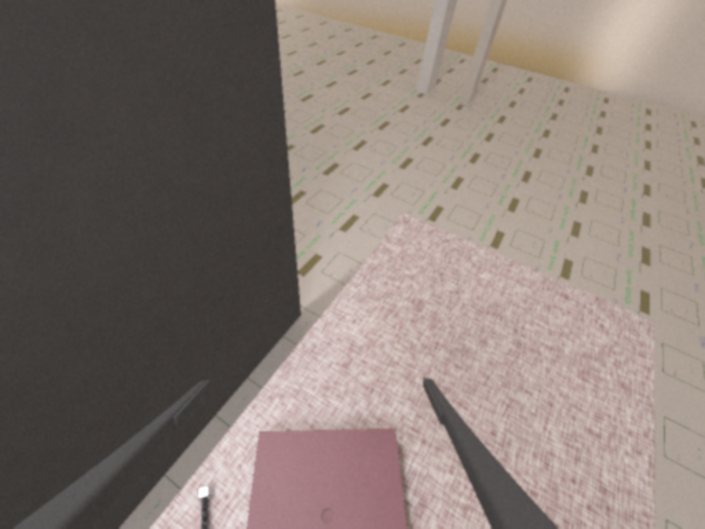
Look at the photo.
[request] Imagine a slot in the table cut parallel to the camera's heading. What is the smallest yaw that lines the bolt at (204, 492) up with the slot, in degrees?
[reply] roughly 20°
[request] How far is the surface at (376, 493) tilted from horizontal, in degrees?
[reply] roughly 0°
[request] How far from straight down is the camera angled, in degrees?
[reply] roughly 41°
